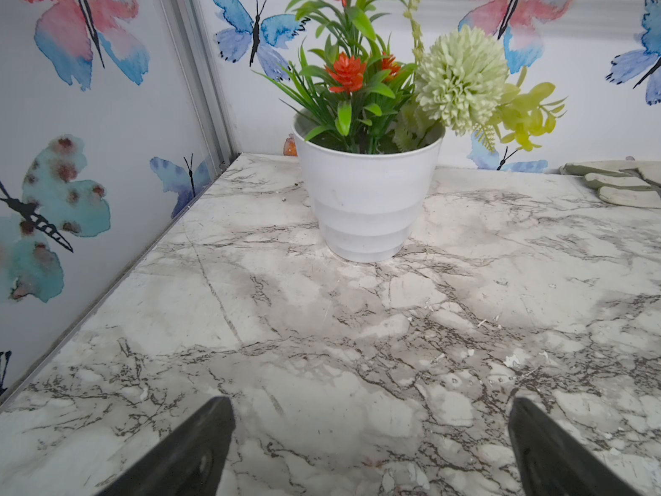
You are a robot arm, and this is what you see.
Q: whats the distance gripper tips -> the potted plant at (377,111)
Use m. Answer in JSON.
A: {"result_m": 0.16}
